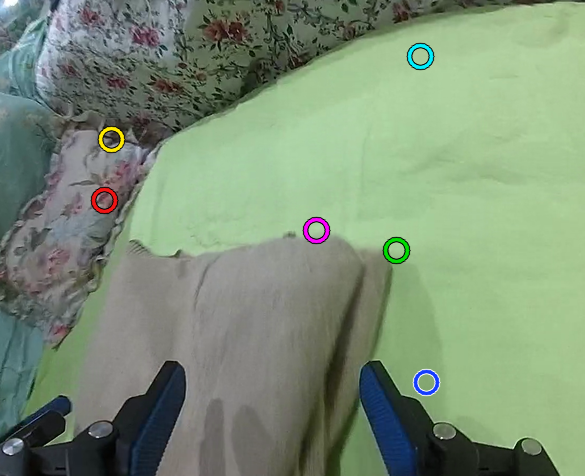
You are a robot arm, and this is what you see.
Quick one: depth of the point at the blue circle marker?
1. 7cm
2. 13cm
2
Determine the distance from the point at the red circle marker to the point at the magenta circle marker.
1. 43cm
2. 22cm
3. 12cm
1
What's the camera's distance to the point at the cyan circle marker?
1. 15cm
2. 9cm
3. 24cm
3
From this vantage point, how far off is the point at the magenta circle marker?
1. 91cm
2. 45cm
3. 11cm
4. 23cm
4
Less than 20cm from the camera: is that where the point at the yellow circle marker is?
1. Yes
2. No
2
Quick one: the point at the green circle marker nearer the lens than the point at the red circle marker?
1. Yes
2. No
1
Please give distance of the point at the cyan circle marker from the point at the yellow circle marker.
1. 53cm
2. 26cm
1
